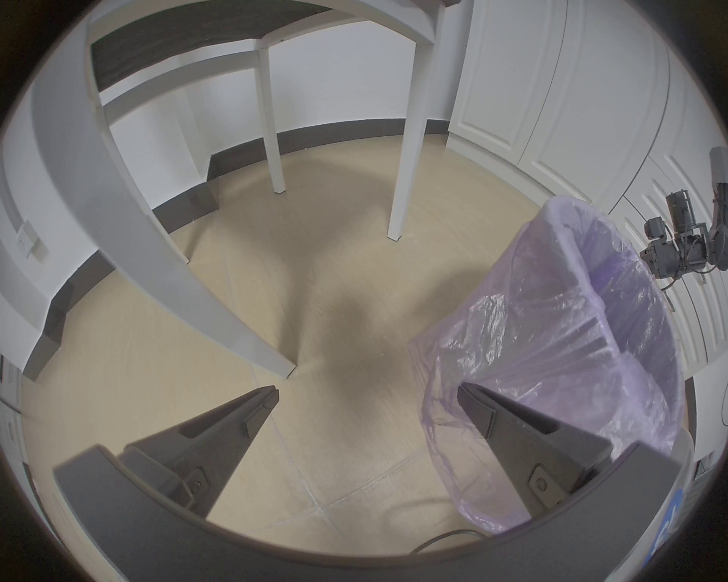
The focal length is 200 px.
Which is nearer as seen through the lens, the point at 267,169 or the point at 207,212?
the point at 207,212

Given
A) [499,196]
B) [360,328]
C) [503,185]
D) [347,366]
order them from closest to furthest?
[347,366] < [360,328] < [499,196] < [503,185]

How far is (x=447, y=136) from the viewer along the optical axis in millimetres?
973

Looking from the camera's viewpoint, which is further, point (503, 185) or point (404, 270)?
point (503, 185)

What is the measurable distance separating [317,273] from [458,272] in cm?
28.2

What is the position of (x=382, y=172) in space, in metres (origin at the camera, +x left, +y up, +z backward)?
(-0.061, 0.402, -0.594)

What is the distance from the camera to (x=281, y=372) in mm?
230

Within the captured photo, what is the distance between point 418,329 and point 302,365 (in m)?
0.188

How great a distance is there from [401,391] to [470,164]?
3.189 ft

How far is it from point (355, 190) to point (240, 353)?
515 mm

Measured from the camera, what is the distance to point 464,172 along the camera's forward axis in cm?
66.5

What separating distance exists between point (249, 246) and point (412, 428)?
45.7cm

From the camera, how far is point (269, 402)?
84 millimetres

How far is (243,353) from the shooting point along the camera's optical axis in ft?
0.492

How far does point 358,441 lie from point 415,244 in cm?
37.6

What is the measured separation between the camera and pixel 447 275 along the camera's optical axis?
0.371 m

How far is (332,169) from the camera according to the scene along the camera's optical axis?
0.595 meters

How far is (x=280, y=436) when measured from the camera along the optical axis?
213mm

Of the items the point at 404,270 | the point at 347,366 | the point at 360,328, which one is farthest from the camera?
the point at 404,270

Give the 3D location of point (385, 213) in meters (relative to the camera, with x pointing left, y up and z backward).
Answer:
(-0.054, 0.198, -0.467)

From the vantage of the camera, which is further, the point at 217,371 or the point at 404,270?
the point at 404,270

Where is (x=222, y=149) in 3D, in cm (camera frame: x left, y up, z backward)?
(52.9, 53.6, -52.9)

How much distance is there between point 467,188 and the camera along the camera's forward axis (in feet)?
1.925
